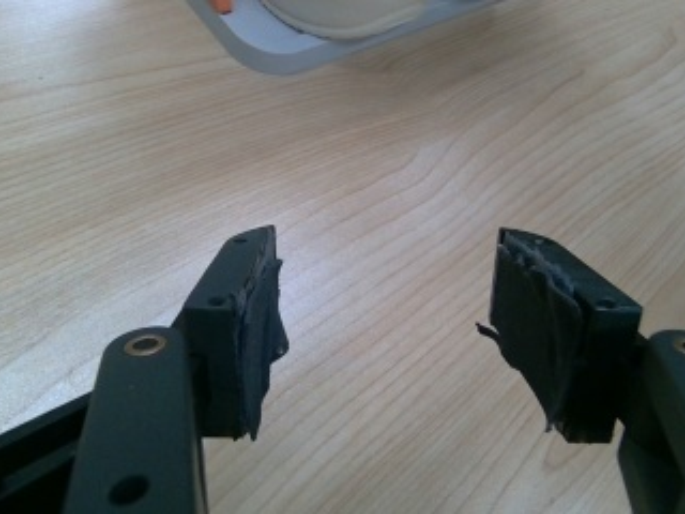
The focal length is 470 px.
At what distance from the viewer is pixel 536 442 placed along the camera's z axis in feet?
0.556

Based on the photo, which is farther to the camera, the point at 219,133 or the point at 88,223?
the point at 219,133

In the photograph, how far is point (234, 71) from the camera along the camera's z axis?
0.672ft

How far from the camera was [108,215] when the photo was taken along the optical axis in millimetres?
159

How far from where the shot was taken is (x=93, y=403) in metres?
0.059

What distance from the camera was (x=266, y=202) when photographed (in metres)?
0.180

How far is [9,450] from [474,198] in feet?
0.634

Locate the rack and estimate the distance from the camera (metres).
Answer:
(262, 41), 0.202 metres

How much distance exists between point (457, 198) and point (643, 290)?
0.334 ft

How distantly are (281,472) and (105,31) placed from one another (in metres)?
0.187

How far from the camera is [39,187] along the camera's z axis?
6.14 inches

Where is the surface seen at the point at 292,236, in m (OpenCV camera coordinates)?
(-0.019, -0.008, 0.177)

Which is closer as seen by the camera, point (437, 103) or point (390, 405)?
point (390, 405)

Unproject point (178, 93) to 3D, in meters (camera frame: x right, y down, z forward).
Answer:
(-0.067, -0.068, 0.191)

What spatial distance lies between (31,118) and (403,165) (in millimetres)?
147

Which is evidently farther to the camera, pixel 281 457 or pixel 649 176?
pixel 649 176

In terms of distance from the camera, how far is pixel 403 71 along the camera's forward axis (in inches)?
9.41

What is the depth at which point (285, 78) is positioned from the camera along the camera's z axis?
0.212m
